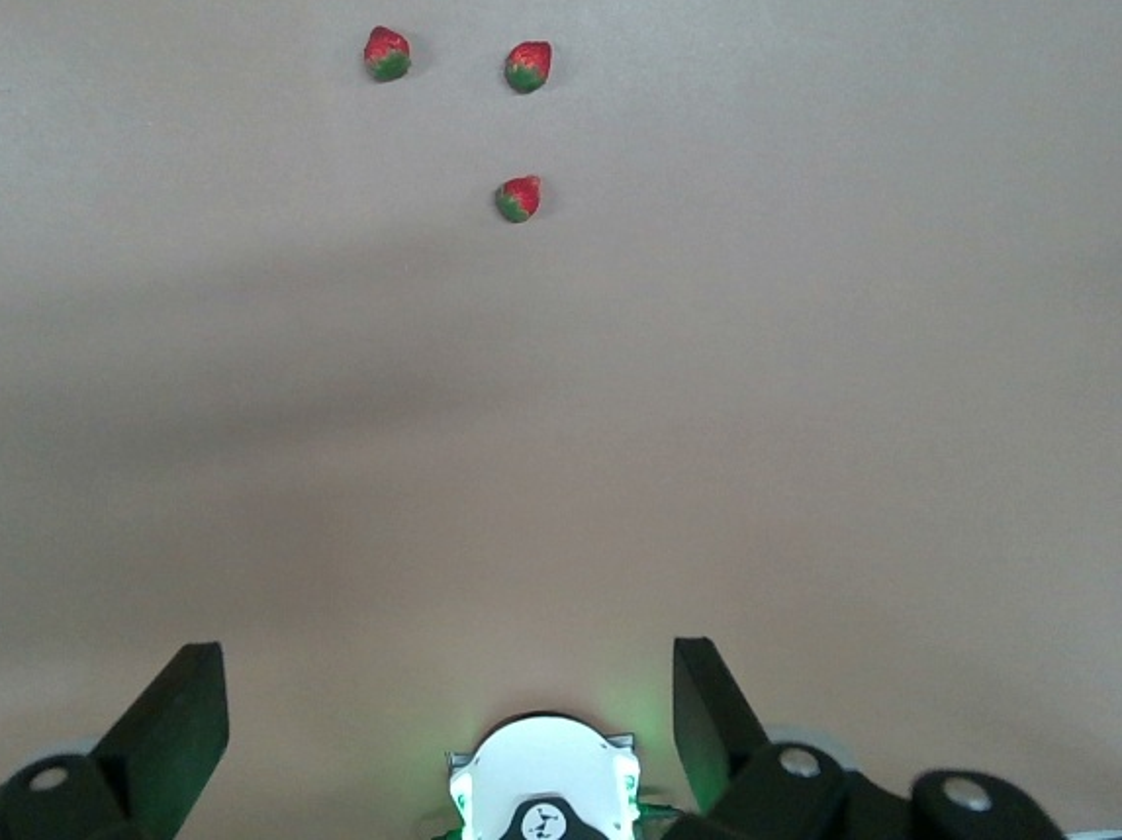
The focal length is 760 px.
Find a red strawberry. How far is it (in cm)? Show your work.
Position in the image: (388, 61)
Edge pixels: (387, 28), (387, 81)
Size in the image = 81 − 28 = 53 px
Physical size ≈ 3.6 cm
Distance = focal length × physical size / size in the image = 760 × 3.6 / 53 = 51.6 cm
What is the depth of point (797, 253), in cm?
60.4
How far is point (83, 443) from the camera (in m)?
0.655
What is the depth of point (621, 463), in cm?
66.4
